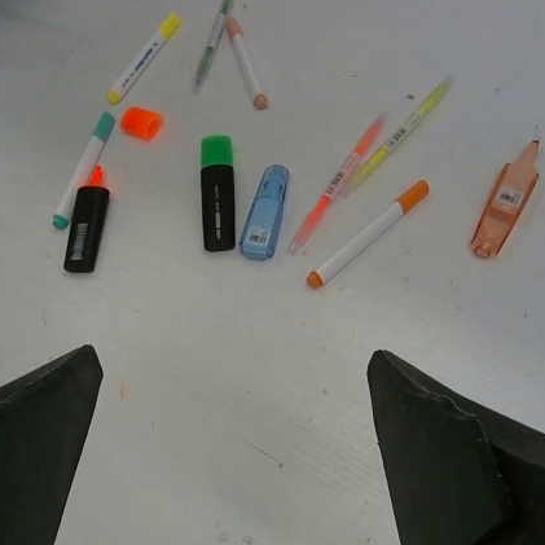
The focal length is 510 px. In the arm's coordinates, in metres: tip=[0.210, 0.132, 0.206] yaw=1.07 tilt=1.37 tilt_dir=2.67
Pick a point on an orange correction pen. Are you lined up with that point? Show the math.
Orange correction pen: at (510, 193)
Where the gripper would land if lowered straight down: (282, 472)
Offset right in the picture ≈ 0.173 m
Offset up in the picture ≈ 0.192 m
Picture right, in the arm's axes = (cos(yaw), sin(yaw)) = (cos(1.07), sin(1.07)) = (0.480, 0.877)
Picture up, in the arm's axes = (-sin(yaw), cos(yaw)) = (-0.877, 0.480)
Move = offset right · picture right + offset up · picture up = 0.173 · (0.480, 0.877) + 0.192 · (-0.877, 0.480) = (-0.085, 0.244) m
Goal = tip + move = (0.210, 0.132) + (-0.085, 0.244) = (0.125, 0.376) m
Length of the move = √((-0.085)² + 0.244²) = 0.258 m
Lined up (within 0.02 m)? 0.258 ≥ 0.02, so no
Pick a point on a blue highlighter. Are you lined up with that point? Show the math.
Blue highlighter: at (260, 233)
Where the gripper would land if lowered straight down: (282, 472)
Offset right in the picture ≈ -0.012 m
Offset up in the picture ≈ 0.169 m
Picture right, in the arm's axes = (cos(yaw), sin(yaw)) = (cos(1.07), sin(1.07)) = (0.480, 0.877)
Picture up, in the arm's axes = (-sin(yaw), cos(yaw)) = (-0.877, 0.480)
Move = offset right · picture right + offset up · picture up = -0.012 · (0.480, 0.877) + 0.169 · (-0.877, 0.480) = (-0.154, 0.071) m
Goal = tip + move = (0.210, 0.132) + (-0.154, 0.071) = (0.056, 0.203) m
Length of the move = √((-0.154)² + 0.071²) = 0.170 m
Lined up (within 0.02 m)? 0.170 ≥ 0.02, so no
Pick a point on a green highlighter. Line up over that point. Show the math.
Green highlighter: at (218, 152)
Where the gripper would land if lowered straight down: (282, 472)
Offset right in the picture ≈ -0.047 m
Offset up in the picture ≈ 0.250 m
Picture right, in the arm's axes = (cos(yaw), sin(yaw)) = (cos(1.07), sin(1.07)) = (0.480, 0.877)
Picture up, in the arm's axes = (-sin(yaw), cos(yaw)) = (-0.877, 0.480)
Move = offset right · picture right + offset up · picture up = -0.047 · (0.480, 0.877) + 0.250 · (-0.877, 0.480) = (-0.242, 0.079) m
Goal = tip + move = (0.210, 0.132) + (-0.242, 0.079) = (-0.032, 0.211) m
Length of the move = √((-0.242)² + 0.079²) = 0.255 m
Lined up to begin with (within 0.02 m)? 0.255 ≥ 0.02, so no
